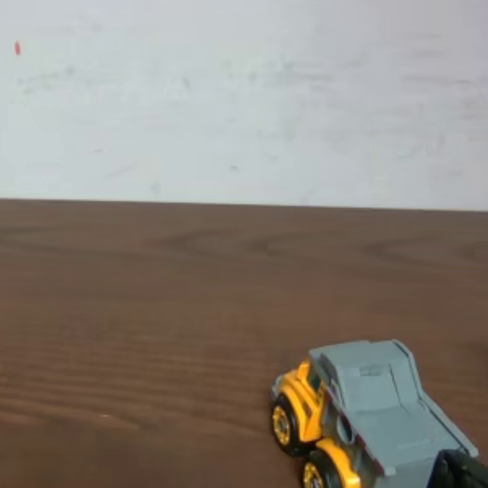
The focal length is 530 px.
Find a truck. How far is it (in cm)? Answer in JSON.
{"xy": [360, 420], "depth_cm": 24.6}
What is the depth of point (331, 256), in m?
0.508
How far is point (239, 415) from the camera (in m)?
0.335
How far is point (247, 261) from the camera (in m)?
0.501
